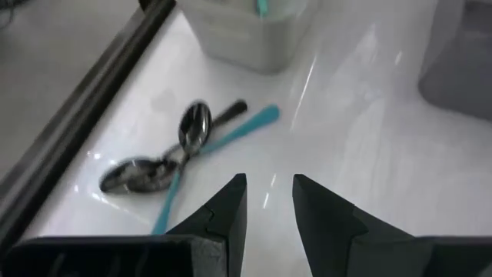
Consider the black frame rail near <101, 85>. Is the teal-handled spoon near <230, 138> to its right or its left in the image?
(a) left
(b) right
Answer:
b
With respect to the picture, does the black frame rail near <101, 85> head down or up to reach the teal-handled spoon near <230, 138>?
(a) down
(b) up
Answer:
a
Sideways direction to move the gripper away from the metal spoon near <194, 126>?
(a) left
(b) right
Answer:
b
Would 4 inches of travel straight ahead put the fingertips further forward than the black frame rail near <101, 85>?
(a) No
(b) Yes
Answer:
a
